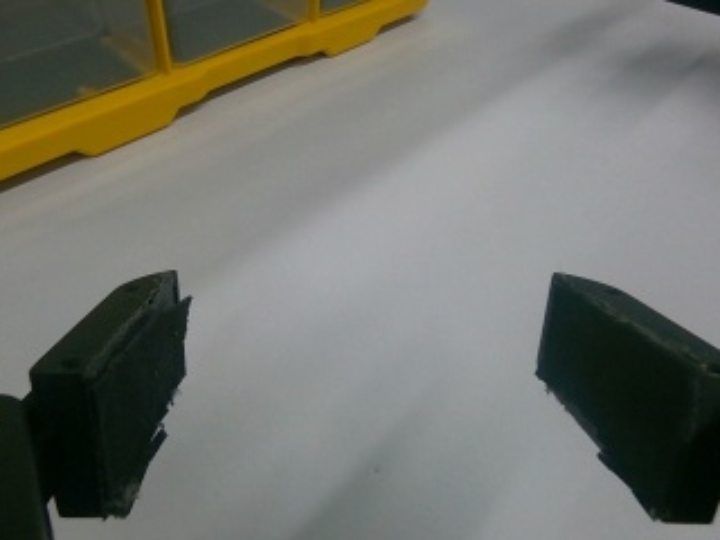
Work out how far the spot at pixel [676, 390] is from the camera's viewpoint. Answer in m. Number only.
0.071
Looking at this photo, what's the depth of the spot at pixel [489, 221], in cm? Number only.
26.5
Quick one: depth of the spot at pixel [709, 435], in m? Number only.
0.070
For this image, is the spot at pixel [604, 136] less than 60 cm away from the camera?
yes
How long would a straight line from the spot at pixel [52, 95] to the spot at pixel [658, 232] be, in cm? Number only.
32.8
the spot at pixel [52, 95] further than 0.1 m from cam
yes
